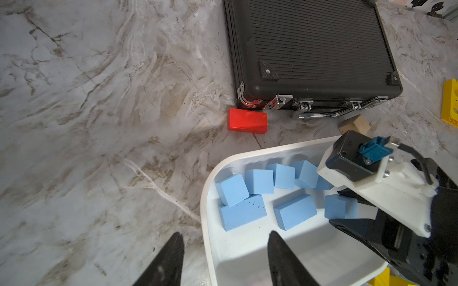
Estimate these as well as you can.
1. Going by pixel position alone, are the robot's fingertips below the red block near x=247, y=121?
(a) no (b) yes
b
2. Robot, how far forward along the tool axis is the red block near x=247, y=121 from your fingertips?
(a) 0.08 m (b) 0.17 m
b
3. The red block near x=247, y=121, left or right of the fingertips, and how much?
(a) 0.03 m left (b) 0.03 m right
b
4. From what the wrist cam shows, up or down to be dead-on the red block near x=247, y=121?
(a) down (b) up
b
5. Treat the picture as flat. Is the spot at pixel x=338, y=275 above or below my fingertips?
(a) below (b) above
a
